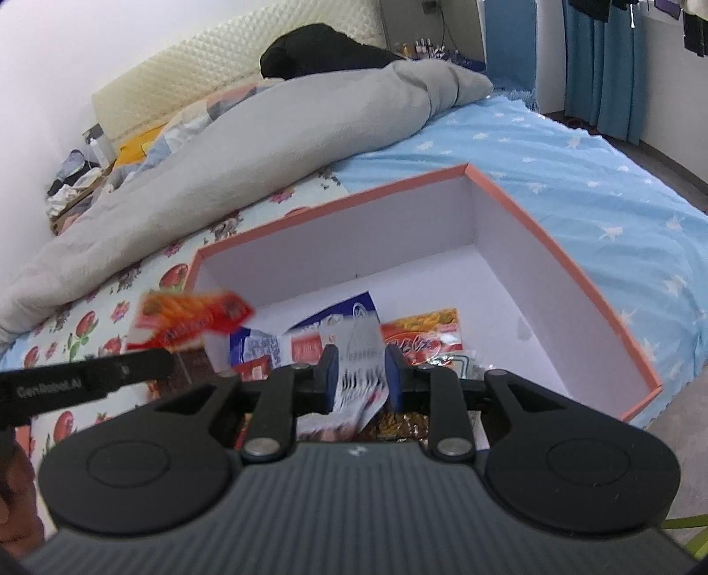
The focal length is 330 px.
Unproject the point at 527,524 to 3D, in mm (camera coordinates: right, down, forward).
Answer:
(26, 39, 35)

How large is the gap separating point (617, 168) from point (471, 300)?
1.513 feet

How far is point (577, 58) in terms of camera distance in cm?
145.1

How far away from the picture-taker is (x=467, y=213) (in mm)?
380

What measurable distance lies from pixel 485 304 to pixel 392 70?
67.0 centimetres

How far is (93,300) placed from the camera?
1.830 feet

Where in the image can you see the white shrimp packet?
(361, 354)

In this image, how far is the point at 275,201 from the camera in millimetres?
628

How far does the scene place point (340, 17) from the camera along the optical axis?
147.2 centimetres

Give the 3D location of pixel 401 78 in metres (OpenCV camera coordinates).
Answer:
(0.102, -0.481, 0.708)

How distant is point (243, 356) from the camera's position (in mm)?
344

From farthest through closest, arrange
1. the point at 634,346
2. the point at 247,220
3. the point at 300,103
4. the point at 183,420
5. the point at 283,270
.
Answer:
the point at 300,103
the point at 247,220
the point at 283,270
the point at 634,346
the point at 183,420

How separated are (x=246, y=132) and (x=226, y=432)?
2.584 ft

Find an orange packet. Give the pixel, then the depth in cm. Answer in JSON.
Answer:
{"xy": [421, 333], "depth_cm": 28.4}

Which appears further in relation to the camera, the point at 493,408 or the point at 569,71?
the point at 569,71

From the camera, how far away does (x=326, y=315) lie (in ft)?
1.152

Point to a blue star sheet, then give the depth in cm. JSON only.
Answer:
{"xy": [597, 199], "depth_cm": 41.3}

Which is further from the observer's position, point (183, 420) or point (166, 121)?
point (166, 121)

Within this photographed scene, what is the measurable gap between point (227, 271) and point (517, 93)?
5.069 ft

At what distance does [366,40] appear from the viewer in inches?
62.97
